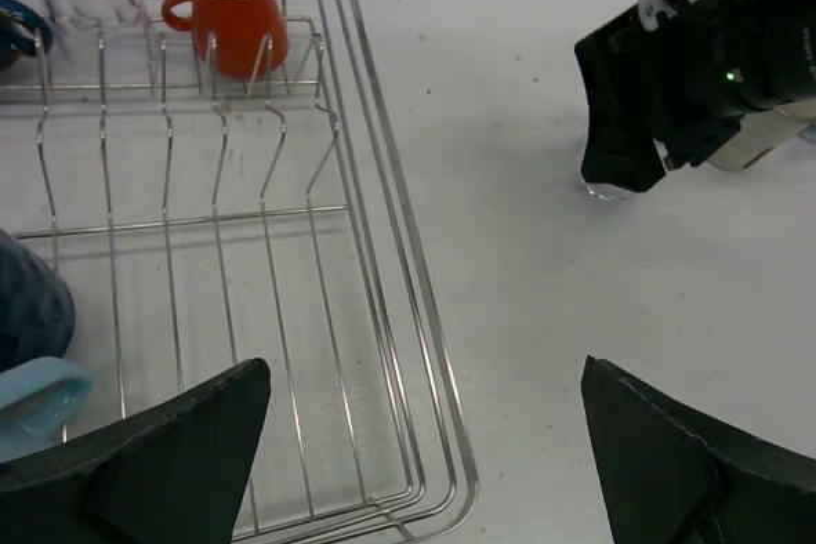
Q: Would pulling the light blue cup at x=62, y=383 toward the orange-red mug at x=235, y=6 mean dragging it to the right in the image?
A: yes
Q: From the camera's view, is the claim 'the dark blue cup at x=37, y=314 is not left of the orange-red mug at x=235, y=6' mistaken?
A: yes
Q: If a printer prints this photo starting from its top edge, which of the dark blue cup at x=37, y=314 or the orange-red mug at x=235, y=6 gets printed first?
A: the orange-red mug
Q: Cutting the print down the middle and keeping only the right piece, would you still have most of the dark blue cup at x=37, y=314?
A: no
